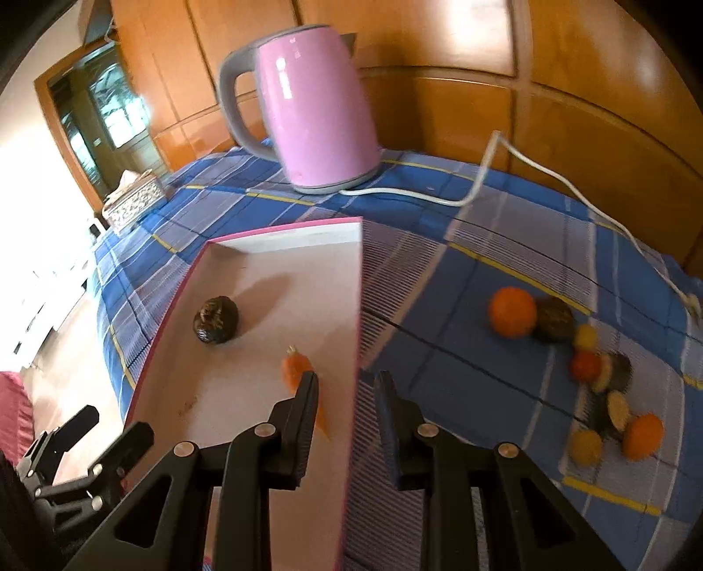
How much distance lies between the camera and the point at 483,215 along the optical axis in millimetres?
270

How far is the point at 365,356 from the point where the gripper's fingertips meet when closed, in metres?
0.07

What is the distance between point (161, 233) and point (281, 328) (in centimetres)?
39.5

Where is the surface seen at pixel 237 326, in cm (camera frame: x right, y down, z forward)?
(-9.8, 1.8, 23.0)

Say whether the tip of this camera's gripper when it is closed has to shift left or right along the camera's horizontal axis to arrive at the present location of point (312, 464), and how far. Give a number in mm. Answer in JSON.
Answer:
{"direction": "left", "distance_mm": 22}

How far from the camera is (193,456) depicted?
6.1 cm

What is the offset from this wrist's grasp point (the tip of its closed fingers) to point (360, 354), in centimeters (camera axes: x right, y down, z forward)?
(1.0, -0.1, 6.5)

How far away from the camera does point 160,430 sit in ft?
0.57

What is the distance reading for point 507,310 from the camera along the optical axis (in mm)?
167

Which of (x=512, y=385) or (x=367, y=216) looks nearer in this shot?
(x=512, y=385)

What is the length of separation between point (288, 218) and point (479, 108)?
32.9cm

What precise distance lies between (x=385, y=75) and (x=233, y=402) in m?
0.50

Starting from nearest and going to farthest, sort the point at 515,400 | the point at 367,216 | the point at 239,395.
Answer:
the point at 515,400 → the point at 239,395 → the point at 367,216

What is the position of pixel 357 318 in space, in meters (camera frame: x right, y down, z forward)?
(0.008, 0.008, 0.178)

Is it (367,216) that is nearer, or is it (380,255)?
(380,255)

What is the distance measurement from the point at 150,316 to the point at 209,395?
0.521 ft

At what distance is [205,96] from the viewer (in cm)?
55.7

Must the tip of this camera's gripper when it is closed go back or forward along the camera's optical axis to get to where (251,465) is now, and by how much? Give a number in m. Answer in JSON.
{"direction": "back", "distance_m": 0.069}

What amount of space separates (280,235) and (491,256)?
0.21 metres

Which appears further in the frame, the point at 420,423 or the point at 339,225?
the point at 339,225

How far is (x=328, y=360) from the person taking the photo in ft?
0.64

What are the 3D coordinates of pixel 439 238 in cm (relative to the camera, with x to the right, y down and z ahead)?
(9.3, -6.8, 25.4)

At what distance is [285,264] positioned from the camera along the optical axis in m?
0.27

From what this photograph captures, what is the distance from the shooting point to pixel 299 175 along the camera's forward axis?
33.5 centimetres

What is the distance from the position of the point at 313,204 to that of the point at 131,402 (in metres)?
0.31

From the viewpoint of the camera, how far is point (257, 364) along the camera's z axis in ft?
0.66

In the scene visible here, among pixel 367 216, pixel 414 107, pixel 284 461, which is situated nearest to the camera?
pixel 284 461
